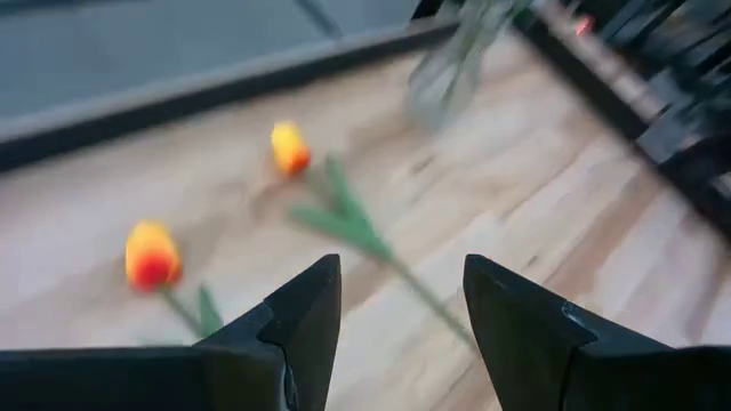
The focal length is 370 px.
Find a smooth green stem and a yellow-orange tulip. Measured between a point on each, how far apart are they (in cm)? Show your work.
Smooth green stem: at (194, 325), depth ≈ 26.4 cm
Yellow-orange tulip: at (290, 147), depth ≈ 32.9 cm
Gap across the image ≈ 14.9 cm
Depth gap = 32.9 - 26.4 = 6.5 cm
Distance = √(gap across the image² + depth gap²) = √(14.9² + 6.5²) = 16.3 cm
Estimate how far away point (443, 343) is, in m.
0.320
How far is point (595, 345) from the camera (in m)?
0.057
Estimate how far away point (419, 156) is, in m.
0.416
